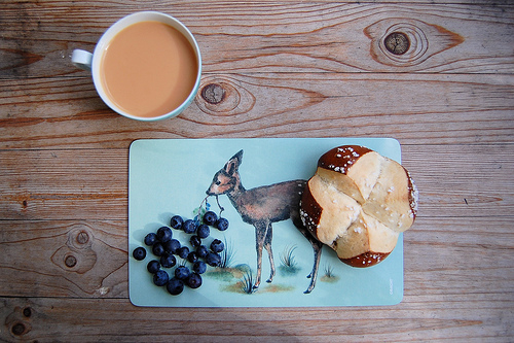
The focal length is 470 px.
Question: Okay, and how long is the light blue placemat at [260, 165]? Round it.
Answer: 25 centimeters

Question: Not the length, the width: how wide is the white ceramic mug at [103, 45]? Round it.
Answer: 8 centimeters

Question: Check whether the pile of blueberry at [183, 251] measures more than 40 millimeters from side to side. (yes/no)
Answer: Yes

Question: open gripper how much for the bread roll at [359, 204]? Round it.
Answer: 10 centimeters

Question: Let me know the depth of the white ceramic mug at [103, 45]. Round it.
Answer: 37 centimeters

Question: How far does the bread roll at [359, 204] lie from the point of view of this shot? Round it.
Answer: 39 centimeters

